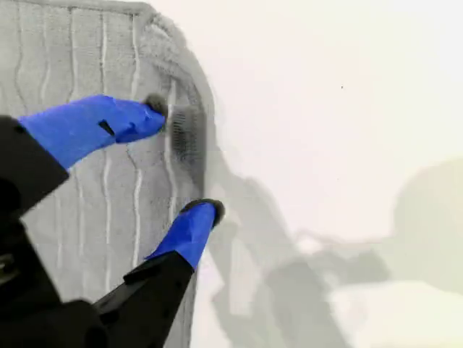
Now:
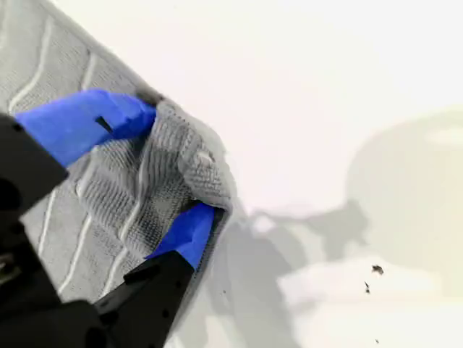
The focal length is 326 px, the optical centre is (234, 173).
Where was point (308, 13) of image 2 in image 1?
out of view
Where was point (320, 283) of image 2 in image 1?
out of view
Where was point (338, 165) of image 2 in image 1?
out of view
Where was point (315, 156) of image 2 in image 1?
out of view
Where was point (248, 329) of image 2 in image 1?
out of view
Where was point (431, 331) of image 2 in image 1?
out of view
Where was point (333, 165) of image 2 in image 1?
out of view
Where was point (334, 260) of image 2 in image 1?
out of view
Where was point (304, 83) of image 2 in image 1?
out of view
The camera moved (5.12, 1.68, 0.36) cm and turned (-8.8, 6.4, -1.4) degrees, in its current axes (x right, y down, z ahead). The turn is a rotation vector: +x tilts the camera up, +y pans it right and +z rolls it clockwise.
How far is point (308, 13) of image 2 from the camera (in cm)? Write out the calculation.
In image 1: out of view, so can't triangulate
Depth ≈ 9.8 cm
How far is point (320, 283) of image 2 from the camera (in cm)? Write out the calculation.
In image 1: out of view, so can't triangulate
Depth ≈ 13.3 cm
